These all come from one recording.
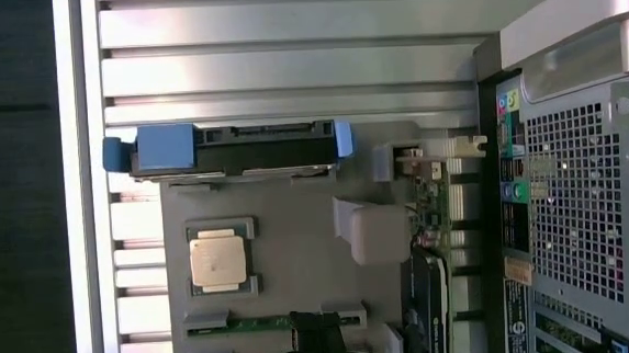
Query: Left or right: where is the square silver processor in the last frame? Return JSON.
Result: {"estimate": "left"}
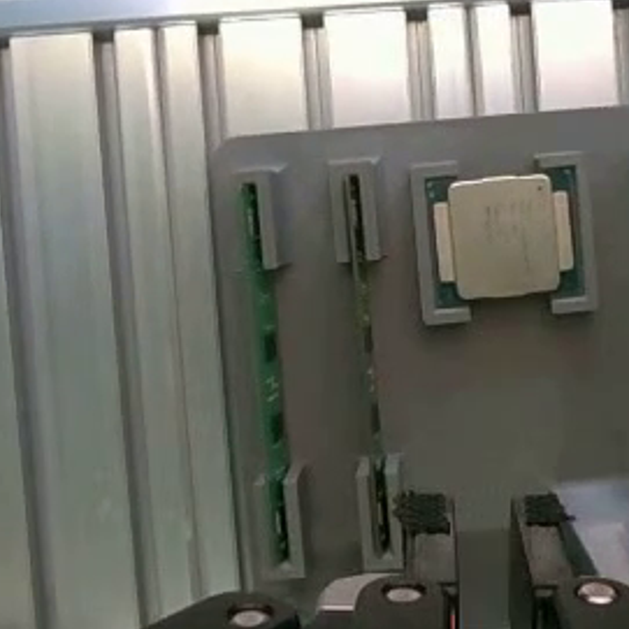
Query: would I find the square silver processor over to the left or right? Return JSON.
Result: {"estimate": "right"}
